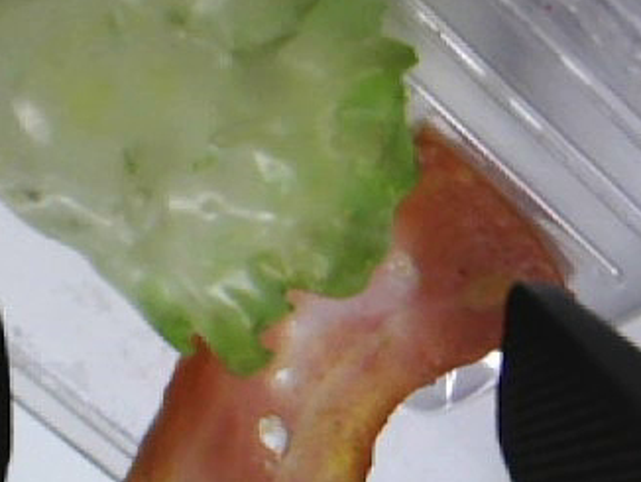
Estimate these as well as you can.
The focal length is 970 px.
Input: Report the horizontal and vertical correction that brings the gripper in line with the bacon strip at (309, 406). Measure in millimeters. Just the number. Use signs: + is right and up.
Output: (12, -44)
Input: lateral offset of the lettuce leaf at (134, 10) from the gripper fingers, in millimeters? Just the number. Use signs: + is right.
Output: -15
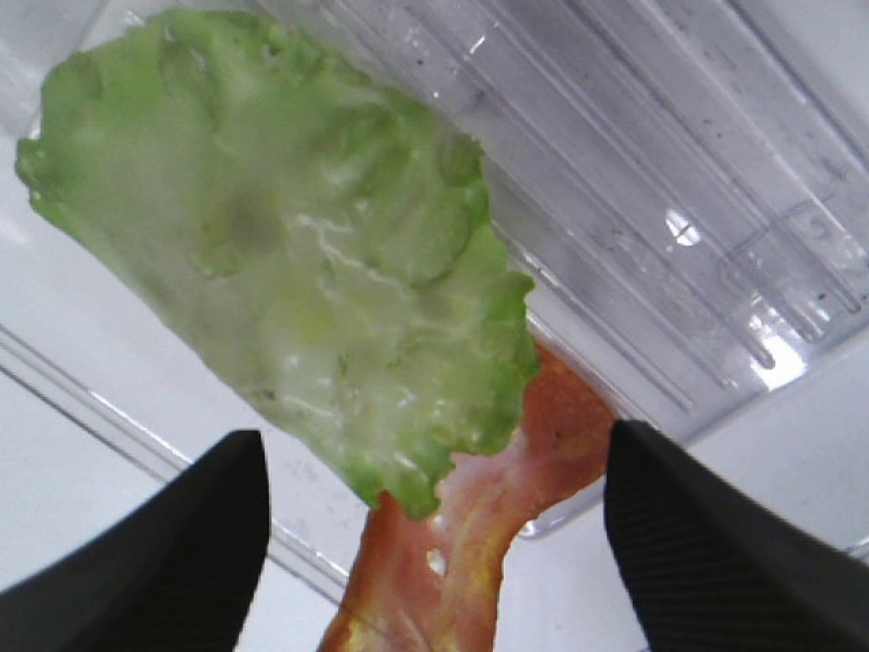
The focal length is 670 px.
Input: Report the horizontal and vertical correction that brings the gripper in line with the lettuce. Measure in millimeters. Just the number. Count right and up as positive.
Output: (-27, 34)
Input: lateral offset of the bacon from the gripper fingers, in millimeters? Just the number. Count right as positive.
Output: 9
